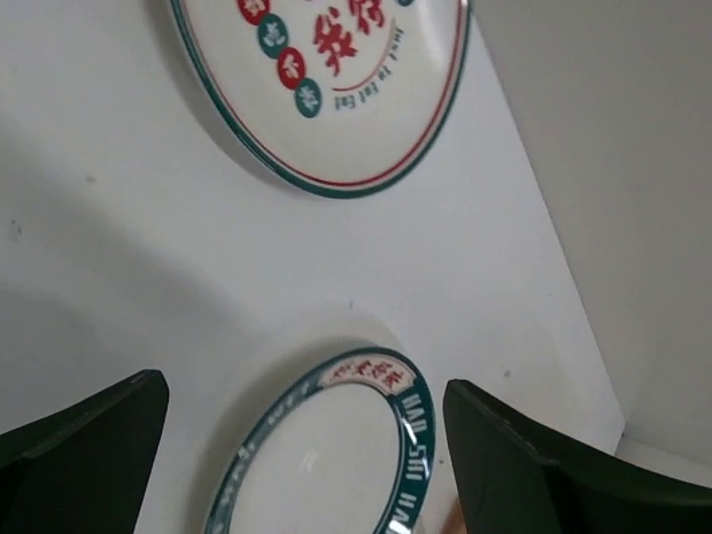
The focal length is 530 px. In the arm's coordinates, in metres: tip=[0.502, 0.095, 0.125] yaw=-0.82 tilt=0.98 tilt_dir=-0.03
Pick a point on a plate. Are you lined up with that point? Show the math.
Plate: at (337, 90)
Where the gripper would land if lowered vertically: (127, 320)
Gap right in the image ≈ 0.120 m
Gap up in the image ≈ 0.104 m
Image right, in the arm's axes = (cos(yaw), sin(yaw)) = (cos(-0.82), sin(-0.82)) = (0.682, -0.731)
Image up, in the arm's axes = (-sin(yaw), cos(yaw)) = (0.731, 0.682)
Move = gap right × image right + gap up × image up = 0.120 × (0.682, -0.731) + 0.104 × (0.731, 0.682) = (0.158, -0.017) m
Goal = tip + move = (0.502, 0.095) + (0.158, -0.017) = (0.660, 0.078) m
Length of the move = √(0.158² + (-0.017)²) = 0.159 m
Lined up (within 0.02 m)? 0.159 ≥ 0.02, so no
